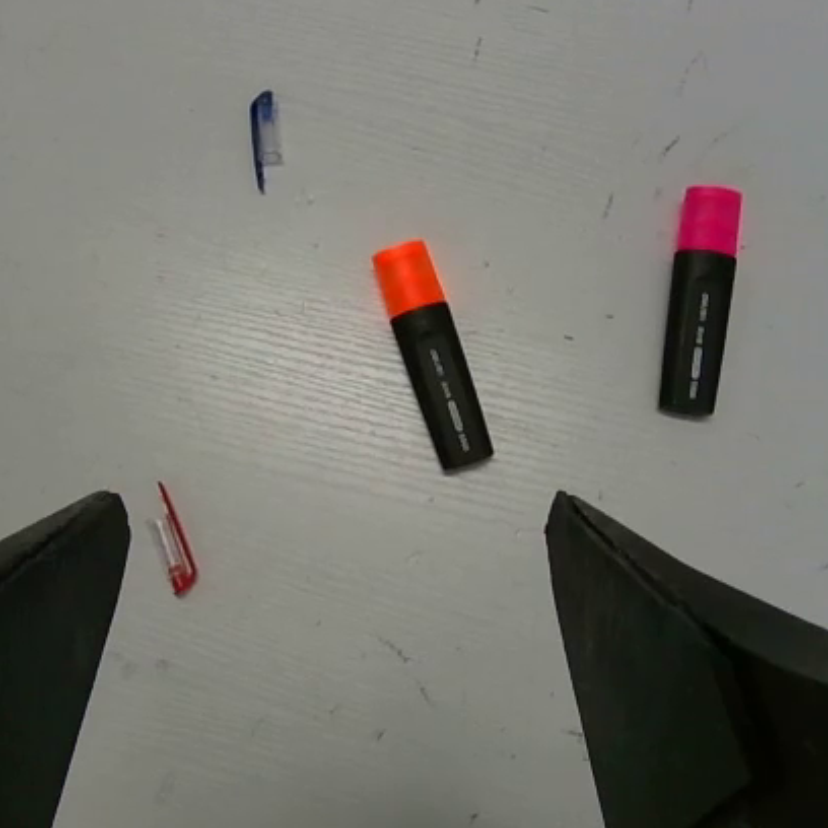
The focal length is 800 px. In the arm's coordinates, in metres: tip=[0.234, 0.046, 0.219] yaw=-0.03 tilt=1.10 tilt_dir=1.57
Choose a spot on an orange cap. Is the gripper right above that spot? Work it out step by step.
Orange cap: pixel (406, 279)
Where the gripper would land: (381, 558)
Error right in the image ≈ 0.011 m
Error up in the image ≈ 0.125 m
Image right, in the arm's axes = (cos(yaw), sin(yaw)) = (cos(-0.03), sin(-0.03)) = (1.000, -0.030)
Image up, in the arm's axes = (-sin(yaw), cos(yaw)) = (0.030, 1.000)
Move = error right × image right + error up × image up = 0.011 × (1.000, -0.030) + 0.125 × (0.030, 1.000) = (0.015, 0.125) m
Goal = tip + move = (0.234, 0.046) + (0.015, 0.125) = (0.249, 0.171) m
Distance to move = √(0.015² + 0.125²) = 0.126 m
Lined up (within 0.02 m)? 0.126 ≥ 0.02, so no
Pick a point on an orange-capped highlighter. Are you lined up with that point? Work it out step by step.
Orange-capped highlighter: pixel (425, 331)
Where the gripper would land: (381, 558)
Error right in the image ≈ 0.019 m
Error up in the image ≈ 0.100 m
Image right, in the arm's axes = (cos(yaw), sin(yaw)) = (cos(-0.03), sin(-0.03)) = (1.000, -0.030)
Image up, in the arm's axes = (-sin(yaw), cos(yaw)) = (0.030, 1.000)
Move = error right × image right + error up × image up = 0.019 × (1.000, -0.030) + 0.100 × (0.030, 1.000) = (0.022, 0.099) m
Goal = tip + move = (0.234, 0.046) + (0.022, 0.099) = (0.256, 0.145) m
Distance to move = √(0.022² + 0.099²) = 0.101 m
Lined up (within 0.02 m)? 0.101 ≥ 0.02, so no
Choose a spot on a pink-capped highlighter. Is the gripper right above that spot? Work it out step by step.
Pink-capped highlighter: pixel (709, 218)
Where the gripper would land: (381, 558)
Error right in the image ≈ 0.148 m
Error up in the image ≈ 0.154 m
Image right, in the arm's axes = (cos(yaw), sin(yaw)) = (cos(-0.03), sin(-0.03)) = (1.000, -0.030)
Image up, in the arm's axes = (-sin(yaw), cos(yaw)) = (0.030, 1.000)
Move = error right × image right + error up × image up = 0.148 × (1.000, -0.030) + 0.154 × (0.030, 1.000) = (0.153, 0.150) m
Goal = tip + move = (0.234, 0.046) + (0.153, 0.150) = (0.387, 0.196) m
Distance to move = √(0.153² + 0.150²) = 0.214 m
Lined up (within 0.02 m)? 0.214 ≥ 0.02, so no
